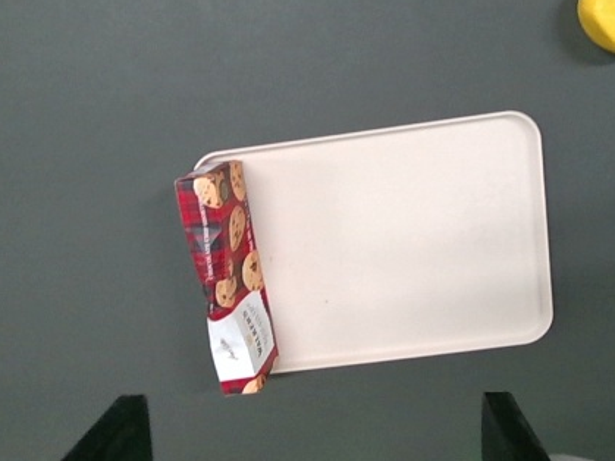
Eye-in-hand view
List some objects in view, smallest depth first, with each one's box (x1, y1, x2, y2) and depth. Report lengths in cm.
- red cookie box: [175, 161, 277, 393], 54.6 cm
- white rectangular tray: [197, 112, 552, 373], 62.7 cm

